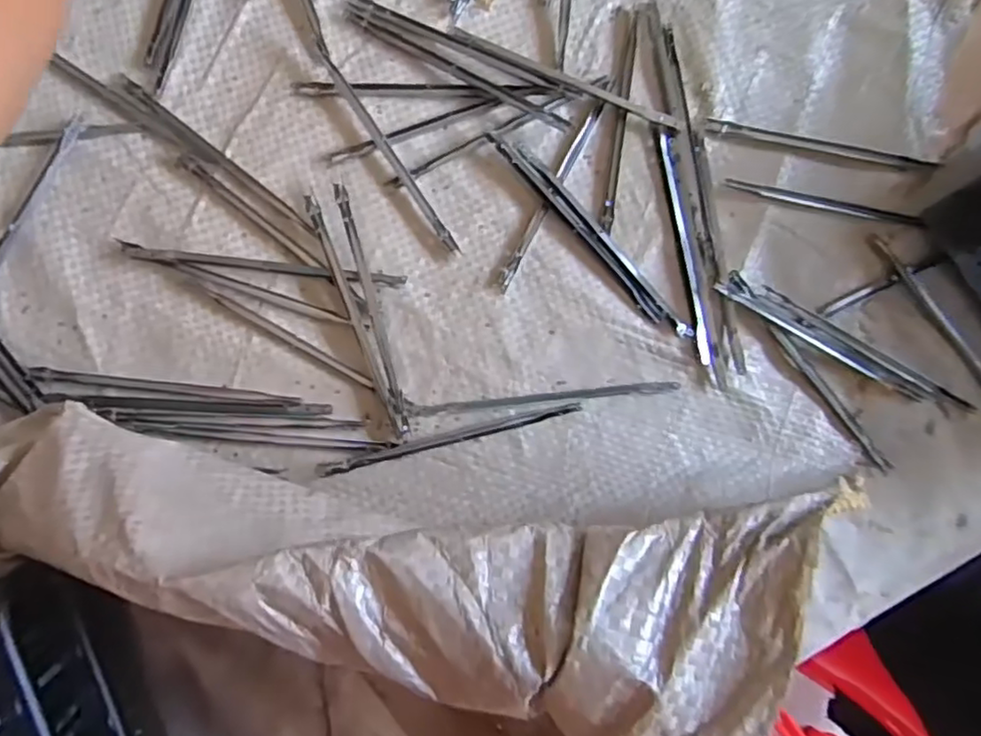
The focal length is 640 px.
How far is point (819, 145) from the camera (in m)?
0.34
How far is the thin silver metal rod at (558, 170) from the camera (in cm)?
33.1
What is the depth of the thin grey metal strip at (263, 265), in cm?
31.3
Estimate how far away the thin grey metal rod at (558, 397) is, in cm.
32.2
